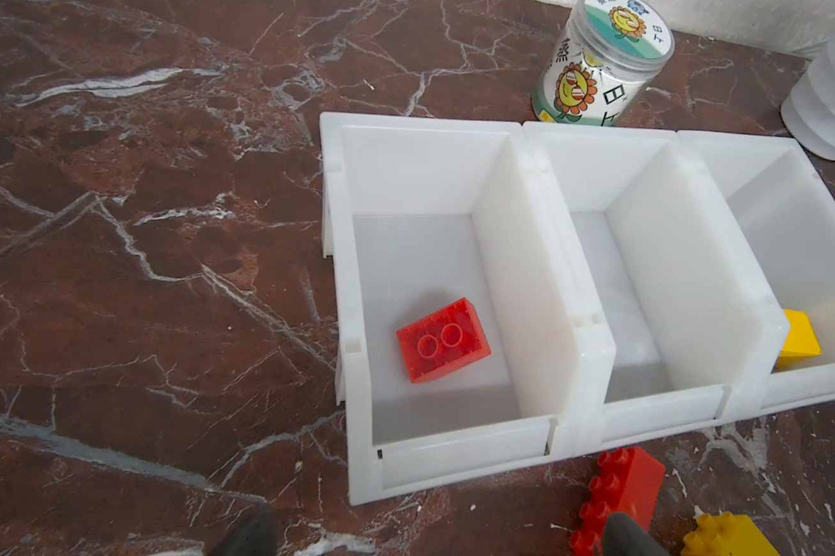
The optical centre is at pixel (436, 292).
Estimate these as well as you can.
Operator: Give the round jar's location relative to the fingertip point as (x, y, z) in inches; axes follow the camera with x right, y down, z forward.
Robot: [5.2, -8.7, 8.8]
